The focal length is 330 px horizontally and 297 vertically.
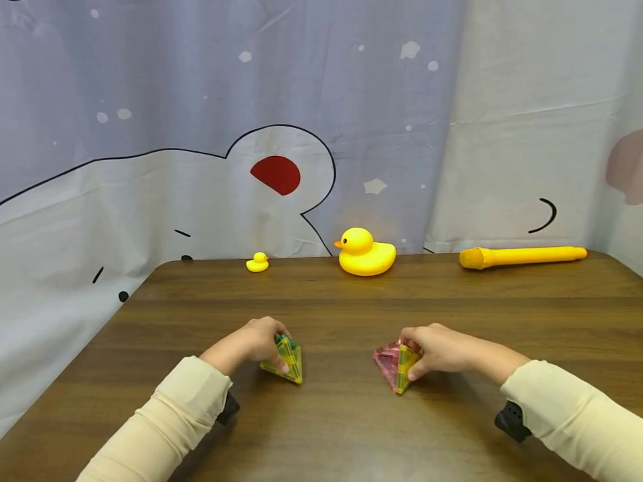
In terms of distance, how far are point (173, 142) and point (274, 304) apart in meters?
0.418

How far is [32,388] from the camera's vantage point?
1.509 feet

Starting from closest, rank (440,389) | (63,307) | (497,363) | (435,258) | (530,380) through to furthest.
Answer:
(530,380) < (497,363) < (440,389) < (63,307) < (435,258)

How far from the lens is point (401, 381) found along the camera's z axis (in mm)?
458

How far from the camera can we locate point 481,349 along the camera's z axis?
387mm

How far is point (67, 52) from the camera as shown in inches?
20.89

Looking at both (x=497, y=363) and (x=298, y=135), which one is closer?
(x=497, y=363)

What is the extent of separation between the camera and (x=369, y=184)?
2.295 ft

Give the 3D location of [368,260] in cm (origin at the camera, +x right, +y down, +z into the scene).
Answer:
(9.6, 4.5, 69.6)

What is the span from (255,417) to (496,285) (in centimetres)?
50.7

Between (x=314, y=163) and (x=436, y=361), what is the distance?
17.97 inches

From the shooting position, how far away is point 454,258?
754 mm

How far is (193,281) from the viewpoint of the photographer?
73.2 cm

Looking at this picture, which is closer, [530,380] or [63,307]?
[530,380]

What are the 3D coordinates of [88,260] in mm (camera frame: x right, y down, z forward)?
(-481, 44, 635)

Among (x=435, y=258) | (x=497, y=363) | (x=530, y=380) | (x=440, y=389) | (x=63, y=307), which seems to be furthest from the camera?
(x=435, y=258)

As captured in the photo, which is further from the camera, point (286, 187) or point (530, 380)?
point (286, 187)

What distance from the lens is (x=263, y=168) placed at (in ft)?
2.258

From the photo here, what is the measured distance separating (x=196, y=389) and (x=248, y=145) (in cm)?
50.8

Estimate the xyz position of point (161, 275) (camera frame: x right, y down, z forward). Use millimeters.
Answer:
(-393, 93, 770)

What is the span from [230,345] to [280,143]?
45.1 centimetres

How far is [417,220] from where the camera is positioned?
2.439 ft

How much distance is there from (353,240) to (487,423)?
39.5cm
